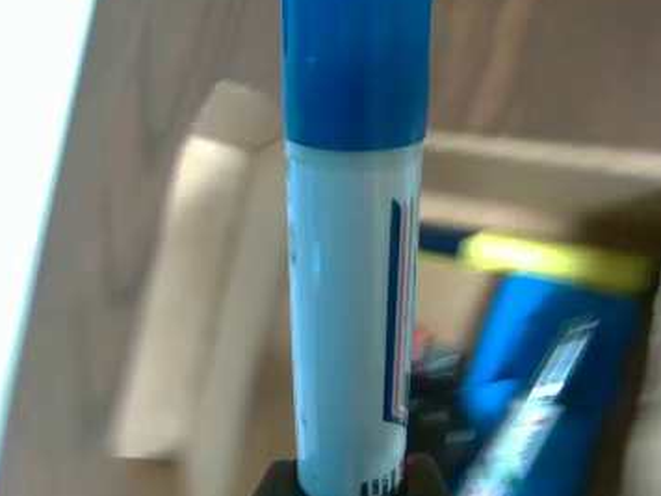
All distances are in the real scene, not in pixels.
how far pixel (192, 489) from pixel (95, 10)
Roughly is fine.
approx. 37 cm
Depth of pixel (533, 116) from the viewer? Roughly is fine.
approx. 29 cm
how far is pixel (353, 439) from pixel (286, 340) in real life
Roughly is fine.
approx. 28 cm
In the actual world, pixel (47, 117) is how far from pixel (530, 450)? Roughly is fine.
approx. 43 cm
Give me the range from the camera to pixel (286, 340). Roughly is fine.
approx. 35 cm
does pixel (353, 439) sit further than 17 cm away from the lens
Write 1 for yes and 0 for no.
0
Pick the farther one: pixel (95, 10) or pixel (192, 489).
pixel (95, 10)
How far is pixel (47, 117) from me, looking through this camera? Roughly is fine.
approx. 48 cm
